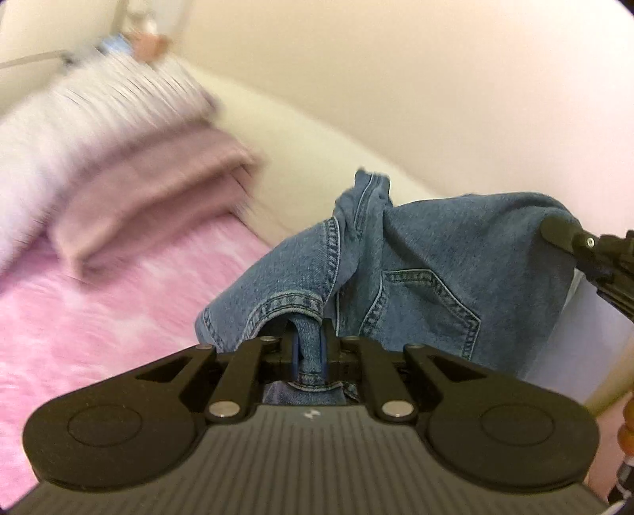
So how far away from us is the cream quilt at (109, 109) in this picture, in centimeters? around 41.3 cm
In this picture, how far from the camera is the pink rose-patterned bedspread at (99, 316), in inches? around 16.1 in
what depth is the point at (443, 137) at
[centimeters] around 61.0 cm
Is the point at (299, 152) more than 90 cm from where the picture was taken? no
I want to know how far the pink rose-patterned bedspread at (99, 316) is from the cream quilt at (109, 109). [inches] around 15.3 in
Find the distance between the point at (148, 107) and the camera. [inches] around 18.6 in
